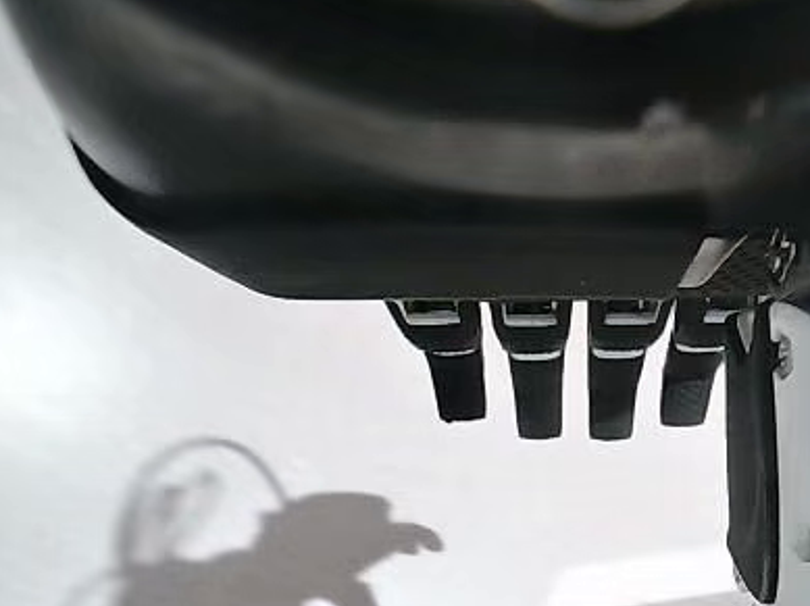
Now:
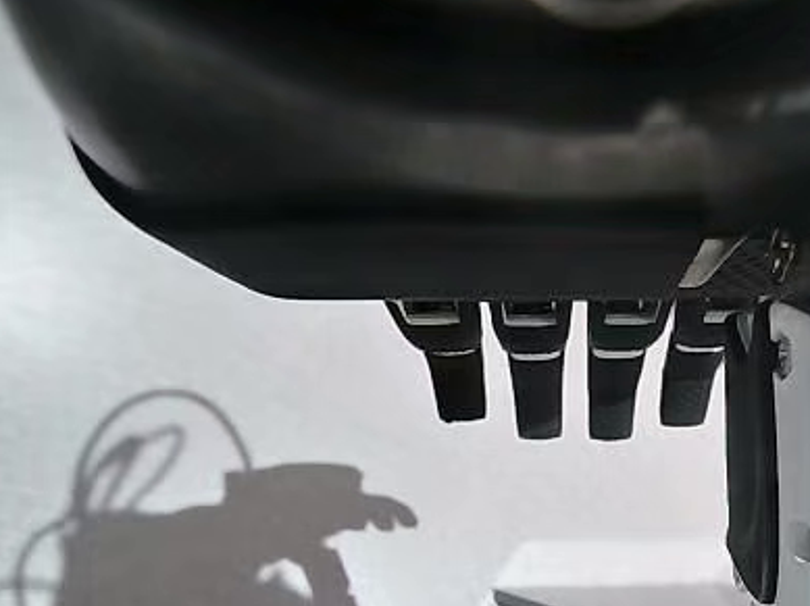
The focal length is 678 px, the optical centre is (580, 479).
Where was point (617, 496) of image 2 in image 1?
[658, 511]
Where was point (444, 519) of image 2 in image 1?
[485, 553]
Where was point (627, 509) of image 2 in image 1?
[670, 523]
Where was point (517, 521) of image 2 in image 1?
[559, 548]
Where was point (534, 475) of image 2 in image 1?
[571, 499]
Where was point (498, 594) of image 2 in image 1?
out of view
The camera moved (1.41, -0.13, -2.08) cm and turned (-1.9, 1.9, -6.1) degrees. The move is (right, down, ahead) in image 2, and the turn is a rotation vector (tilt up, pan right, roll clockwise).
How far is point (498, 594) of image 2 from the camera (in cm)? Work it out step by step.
In image 1: out of view, so can't triangulate
Estimated depth ≈ 60.4 cm
